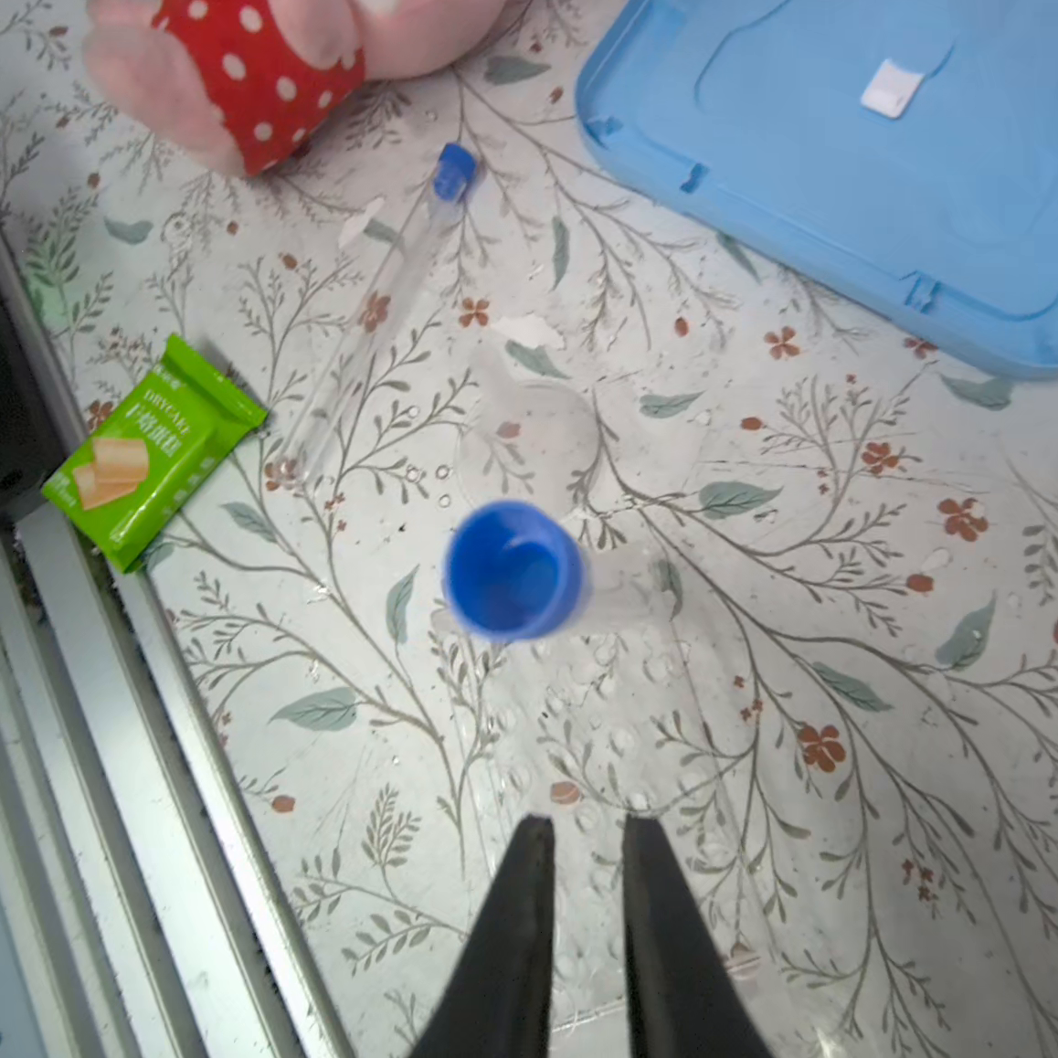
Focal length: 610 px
Prompt: The green packet stays put; if you carried the pink plush there, would you move it right or left across the image? Answer in JSON.
Response: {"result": "left"}

Prompt: I need the blue cap near (459, 166) at the green packet. Do I move it left or right in the picture? Answer in JSON.
Response: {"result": "left"}

Prompt: Compared with the green packet, is the blue cap near (459, 166) down or up in the picture? Answer in JSON.
Response: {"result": "up"}

Prompt: From this view, does the green packet appear narrower than 110 millimetres? Answer in JSON.
Response: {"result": true}

